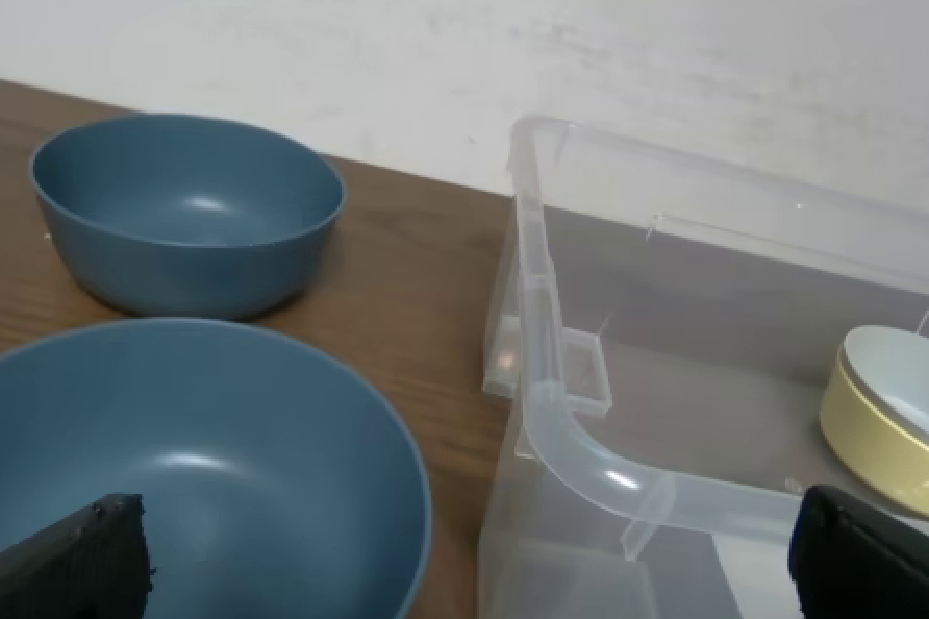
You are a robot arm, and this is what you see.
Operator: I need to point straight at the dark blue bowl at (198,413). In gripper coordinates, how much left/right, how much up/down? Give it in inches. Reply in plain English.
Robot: The alignment correction needed for the dark blue bowl at (198,413) in the gripper's frame is 4.2in to the left and 3.9in down.
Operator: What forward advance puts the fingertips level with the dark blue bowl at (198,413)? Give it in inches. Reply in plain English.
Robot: The axial distance from the jaws to the dark blue bowl at (198,413) is 6.3in.
